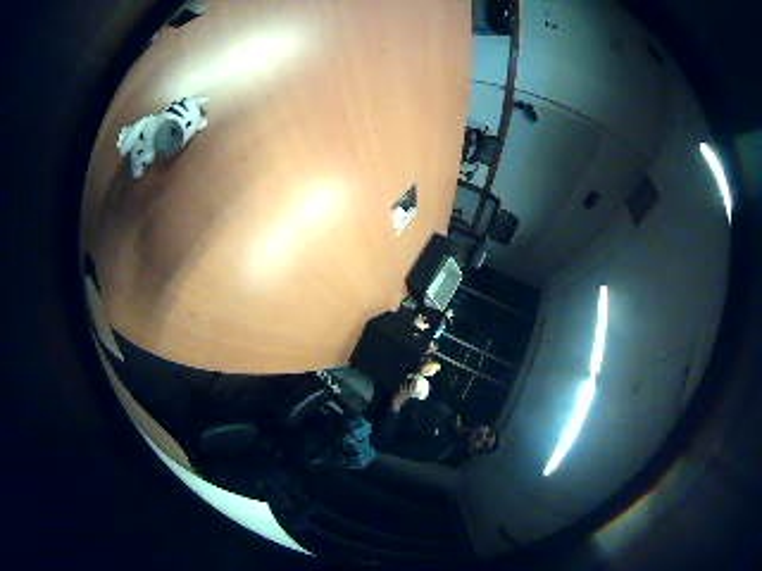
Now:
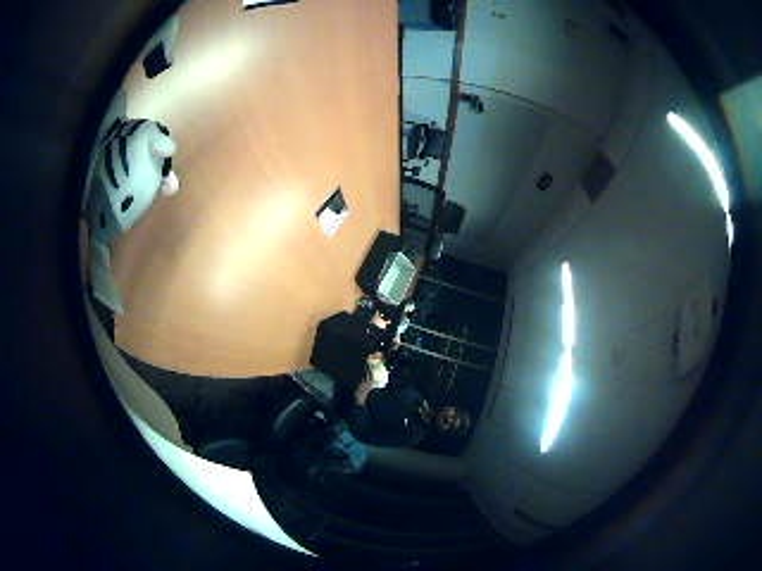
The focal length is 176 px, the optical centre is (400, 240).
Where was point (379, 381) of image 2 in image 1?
[420, 392]
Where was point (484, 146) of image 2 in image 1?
[535, 156]
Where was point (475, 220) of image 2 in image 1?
[523, 232]
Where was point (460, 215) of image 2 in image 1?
[513, 225]
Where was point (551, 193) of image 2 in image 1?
[595, 214]
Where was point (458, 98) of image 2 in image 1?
[512, 105]
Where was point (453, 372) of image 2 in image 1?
[469, 383]
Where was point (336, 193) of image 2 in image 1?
[410, 191]
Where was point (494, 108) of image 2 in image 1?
[547, 119]
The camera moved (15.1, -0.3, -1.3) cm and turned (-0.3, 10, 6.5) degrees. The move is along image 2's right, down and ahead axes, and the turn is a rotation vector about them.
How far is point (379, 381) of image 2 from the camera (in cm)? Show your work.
In image 1: (420, 392)
Lens distortion: too large to triangulate
Estimated depth ~ 69.1 cm
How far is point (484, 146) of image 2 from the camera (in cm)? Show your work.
In image 1: (535, 156)
Lens distortion: too large to triangulate
Estimated depth ~ 205.3 cm
